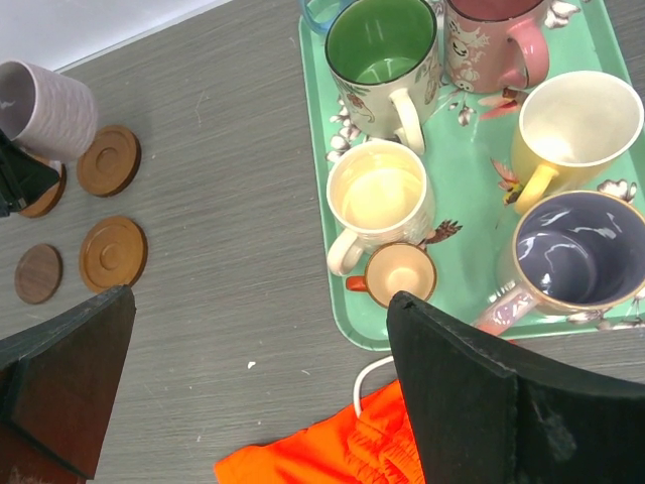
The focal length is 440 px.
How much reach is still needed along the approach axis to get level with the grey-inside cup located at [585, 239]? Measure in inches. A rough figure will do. 6 in
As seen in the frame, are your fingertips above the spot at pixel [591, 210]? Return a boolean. false
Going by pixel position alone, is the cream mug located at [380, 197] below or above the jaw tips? above
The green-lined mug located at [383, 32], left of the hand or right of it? right
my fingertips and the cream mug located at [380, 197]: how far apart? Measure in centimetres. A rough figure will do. 36 cm
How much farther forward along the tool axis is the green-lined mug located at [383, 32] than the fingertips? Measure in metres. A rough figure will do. 0.38 m
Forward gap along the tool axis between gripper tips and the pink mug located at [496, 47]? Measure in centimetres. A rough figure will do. 30 cm
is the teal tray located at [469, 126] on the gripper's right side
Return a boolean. true
